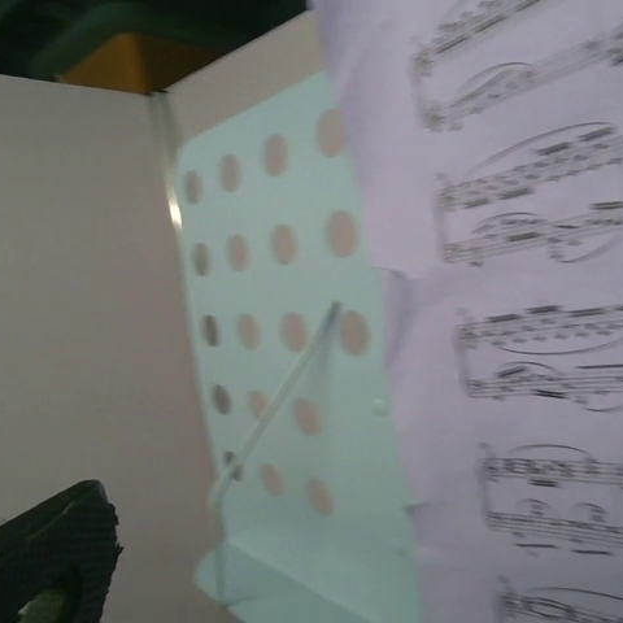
The sheet at column 574, row 441 sits 3.8 inches from the gripper's fingertips.
